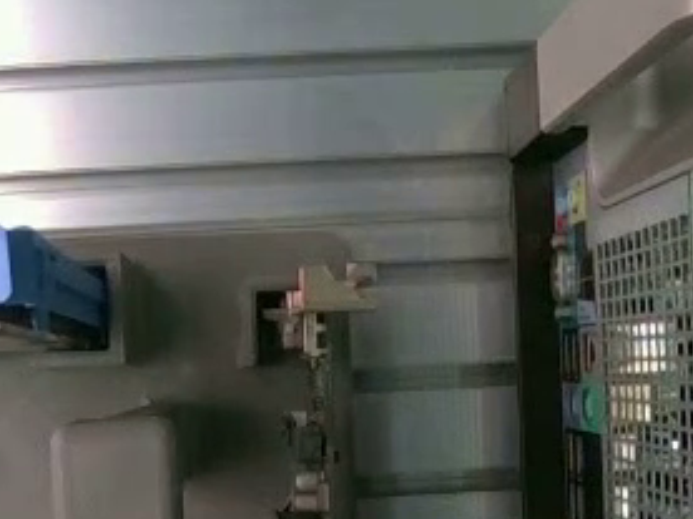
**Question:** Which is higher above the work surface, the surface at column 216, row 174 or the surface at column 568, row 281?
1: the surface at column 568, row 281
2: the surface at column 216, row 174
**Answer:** 1

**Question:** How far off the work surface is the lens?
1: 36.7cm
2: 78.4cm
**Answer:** 1

